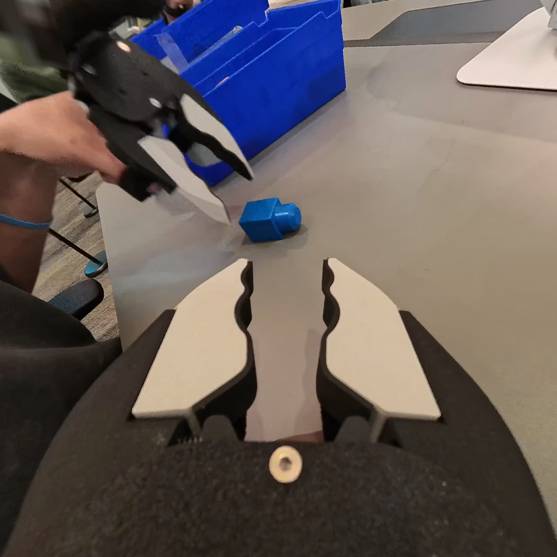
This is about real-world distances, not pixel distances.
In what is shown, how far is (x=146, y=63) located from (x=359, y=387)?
0.279 meters

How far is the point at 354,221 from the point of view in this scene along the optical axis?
254 mm

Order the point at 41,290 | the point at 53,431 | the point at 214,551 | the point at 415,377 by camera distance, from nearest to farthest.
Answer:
the point at 214,551 < the point at 415,377 < the point at 53,431 < the point at 41,290

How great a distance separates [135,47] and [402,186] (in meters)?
0.253

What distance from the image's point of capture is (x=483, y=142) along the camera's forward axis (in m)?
0.243

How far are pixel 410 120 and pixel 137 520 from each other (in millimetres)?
390

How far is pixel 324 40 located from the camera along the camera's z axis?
13.94 inches

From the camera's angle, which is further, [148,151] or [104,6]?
[148,151]

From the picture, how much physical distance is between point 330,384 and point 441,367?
32 millimetres

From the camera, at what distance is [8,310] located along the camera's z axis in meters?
0.247

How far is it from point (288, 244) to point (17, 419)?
0.244 metres

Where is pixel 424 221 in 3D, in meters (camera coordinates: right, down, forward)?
(0.126, -0.049, 0.221)

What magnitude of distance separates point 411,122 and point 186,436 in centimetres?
37.1

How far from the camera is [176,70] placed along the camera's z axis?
3.261ft

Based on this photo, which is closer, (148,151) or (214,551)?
(214,551)

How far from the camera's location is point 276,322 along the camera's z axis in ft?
0.740

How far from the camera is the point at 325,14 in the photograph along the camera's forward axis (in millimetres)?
370

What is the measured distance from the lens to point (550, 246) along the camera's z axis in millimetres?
169

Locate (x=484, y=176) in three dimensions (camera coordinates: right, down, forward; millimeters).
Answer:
(179, -88, 221)

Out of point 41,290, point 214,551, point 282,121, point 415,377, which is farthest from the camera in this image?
point 41,290

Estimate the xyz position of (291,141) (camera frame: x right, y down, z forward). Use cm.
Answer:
(2.1, -20.2, 39.2)

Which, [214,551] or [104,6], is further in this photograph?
[104,6]

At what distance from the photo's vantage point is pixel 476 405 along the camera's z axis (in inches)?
2.41
